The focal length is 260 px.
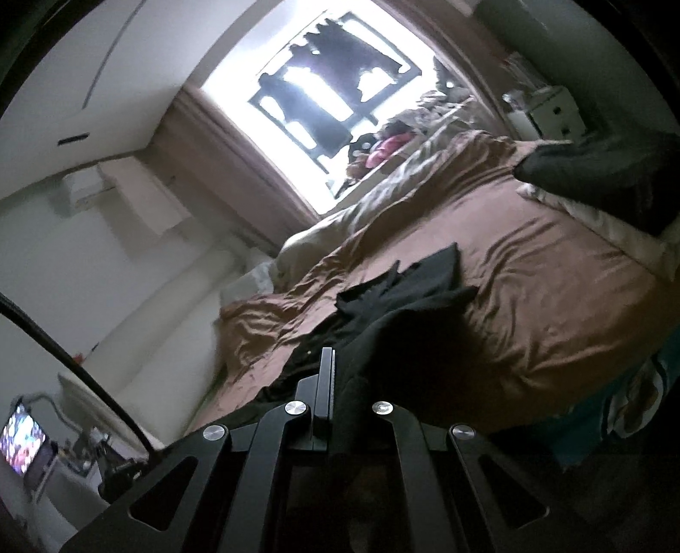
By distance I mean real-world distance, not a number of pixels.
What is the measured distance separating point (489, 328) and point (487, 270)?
152 millimetres

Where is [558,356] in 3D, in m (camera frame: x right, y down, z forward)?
(0.236, 0.083, 0.211)

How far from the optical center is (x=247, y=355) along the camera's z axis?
117.4 centimetres

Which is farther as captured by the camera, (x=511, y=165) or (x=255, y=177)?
(x=255, y=177)

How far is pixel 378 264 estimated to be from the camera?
95.9 cm

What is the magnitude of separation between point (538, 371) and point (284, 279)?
4.686 ft

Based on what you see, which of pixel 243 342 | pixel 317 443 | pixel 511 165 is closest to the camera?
pixel 317 443

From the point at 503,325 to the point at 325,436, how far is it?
32.8 centimetres

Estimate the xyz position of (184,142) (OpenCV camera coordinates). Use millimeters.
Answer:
(-1132, -994, 1574)

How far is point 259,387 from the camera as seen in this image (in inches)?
31.85

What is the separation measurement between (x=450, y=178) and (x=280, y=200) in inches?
50.76

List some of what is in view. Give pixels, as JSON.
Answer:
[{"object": "brown sheet", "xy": [554, 272]}, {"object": "dark pillow", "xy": [598, 169]}]

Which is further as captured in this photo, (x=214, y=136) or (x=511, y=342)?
(x=214, y=136)

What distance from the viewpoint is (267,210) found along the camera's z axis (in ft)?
6.30

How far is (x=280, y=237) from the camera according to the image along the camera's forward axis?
203.1cm

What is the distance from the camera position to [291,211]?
1911 millimetres

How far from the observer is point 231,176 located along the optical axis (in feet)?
5.79

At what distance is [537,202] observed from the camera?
1.517ft
